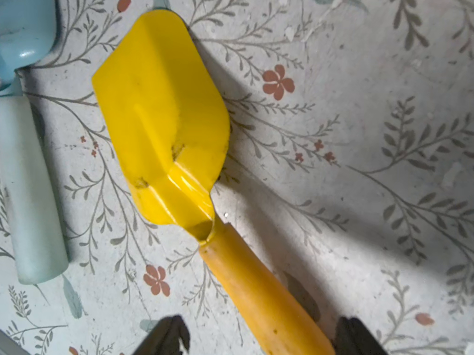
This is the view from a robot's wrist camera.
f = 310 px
Query: Which appears later when sweeping across the photo from right to left, the yellow shovel or the wooden handle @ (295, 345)?
Result: the yellow shovel
Query: If the yellow shovel must leave the photo by the nearest side, which way does it travel, right or left?
Result: left
Query: Trimming the image from the top edge downward, which of the yellow shovel or the wooden handle stays visible longer?
Result: the wooden handle
